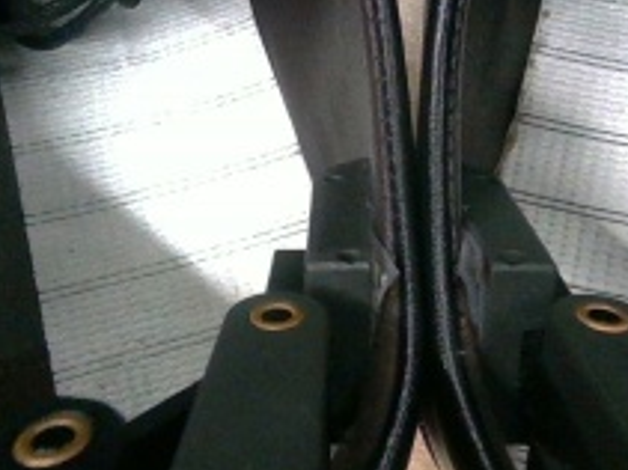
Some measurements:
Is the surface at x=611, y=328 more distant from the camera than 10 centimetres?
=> No
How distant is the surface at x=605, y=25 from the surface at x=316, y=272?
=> ~11.8 centimetres
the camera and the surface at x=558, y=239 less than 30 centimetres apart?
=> Yes
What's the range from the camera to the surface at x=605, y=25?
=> I'd say 15.3 centimetres.
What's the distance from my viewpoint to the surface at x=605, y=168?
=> Close to 15.0 centimetres.
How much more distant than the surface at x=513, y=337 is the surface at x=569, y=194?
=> It's 7.4 centimetres deeper.
